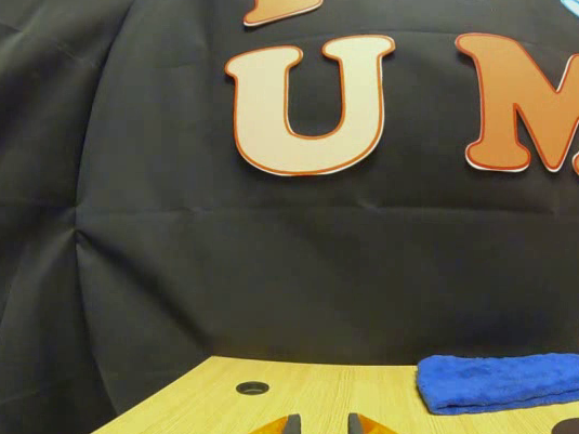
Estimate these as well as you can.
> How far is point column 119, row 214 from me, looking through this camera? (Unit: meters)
The camera is separated from point column 119, row 214 by 0.647 meters.
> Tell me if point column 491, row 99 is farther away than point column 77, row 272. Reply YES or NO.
NO
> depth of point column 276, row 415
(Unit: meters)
In this image, the depth of point column 276, row 415 is roughly 0.418 meters.
